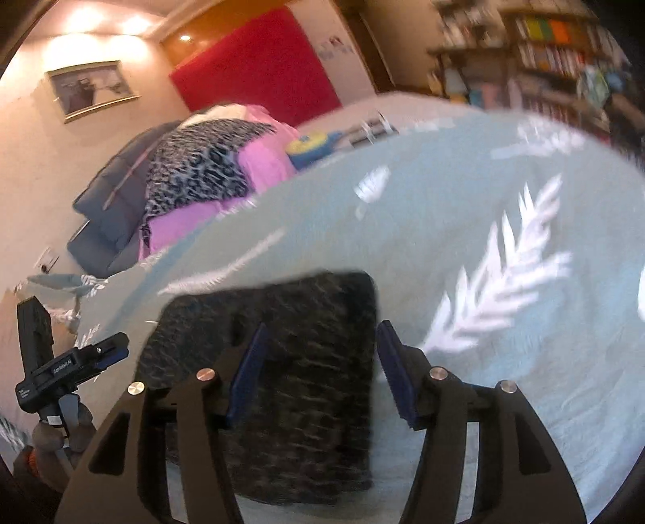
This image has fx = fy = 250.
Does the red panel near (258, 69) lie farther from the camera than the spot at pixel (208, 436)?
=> yes
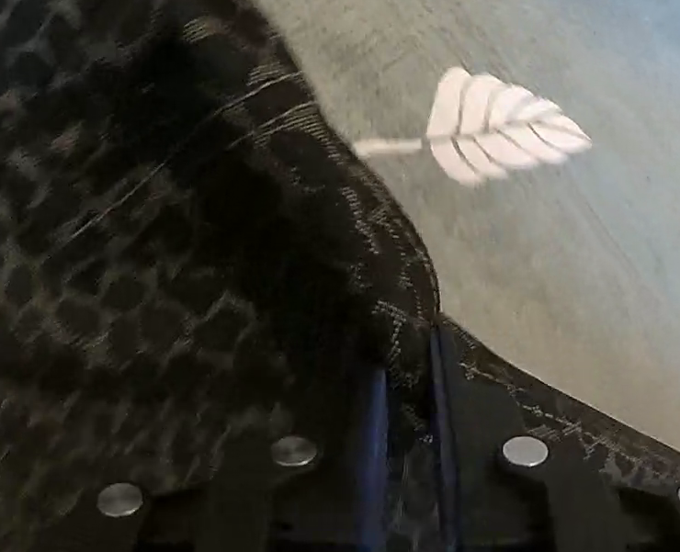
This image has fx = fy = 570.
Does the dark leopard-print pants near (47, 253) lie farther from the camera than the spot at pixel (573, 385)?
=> no
